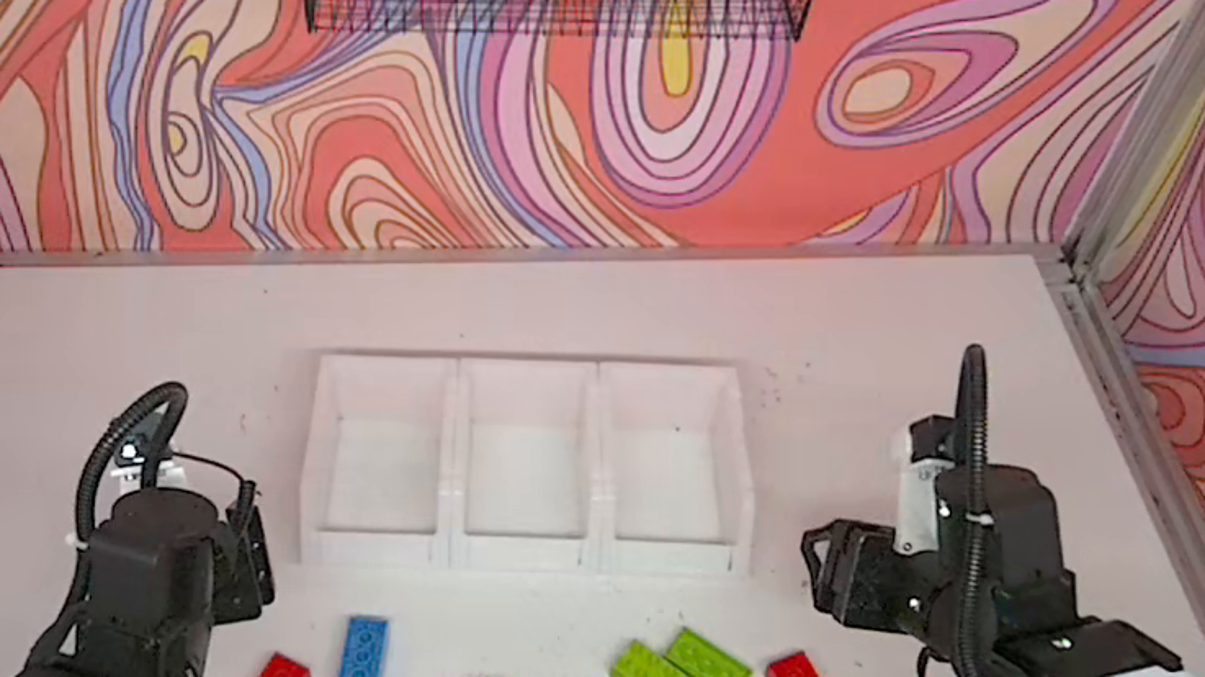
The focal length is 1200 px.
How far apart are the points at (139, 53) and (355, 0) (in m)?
0.209
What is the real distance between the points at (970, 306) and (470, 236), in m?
0.536
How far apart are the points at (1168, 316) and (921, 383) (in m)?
0.254
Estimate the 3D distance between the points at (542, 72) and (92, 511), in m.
0.677
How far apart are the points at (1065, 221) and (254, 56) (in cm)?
85.9
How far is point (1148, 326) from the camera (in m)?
1.196
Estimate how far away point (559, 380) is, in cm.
105.0
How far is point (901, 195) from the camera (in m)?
1.246
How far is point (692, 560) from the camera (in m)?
0.965
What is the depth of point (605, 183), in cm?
123.2
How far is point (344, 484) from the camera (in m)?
1.059
